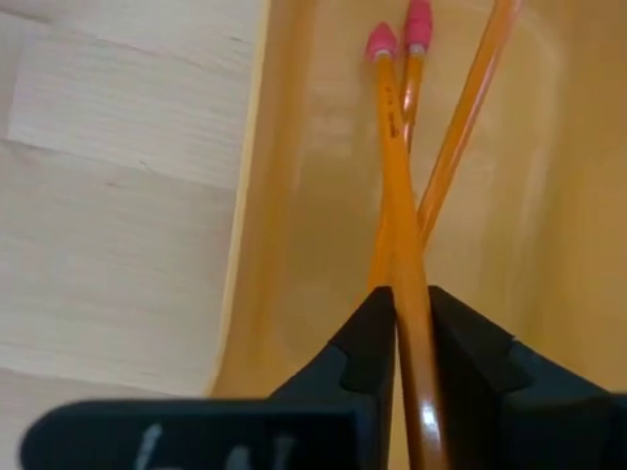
The gap from the gripper tips to the orange pencil at (422, 397) is around 0.031 m.
To line up on the red eraser at (382, 45), the camera view shows the gripper should go up.
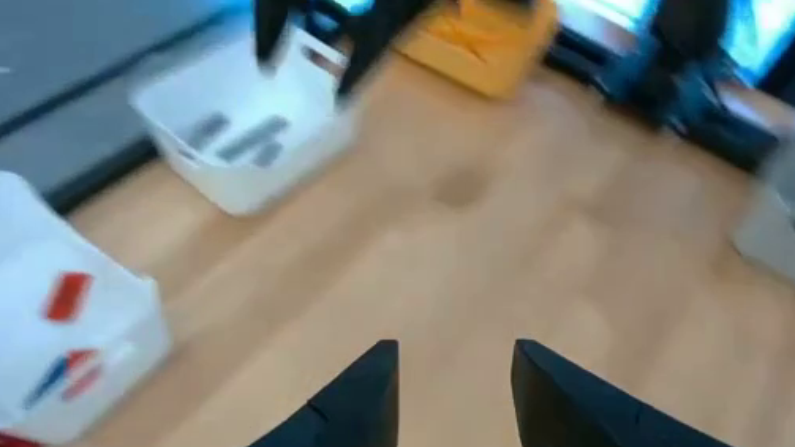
The gap from the gripper tips to the small red eraser at (62, 308) is around 0.446 m.
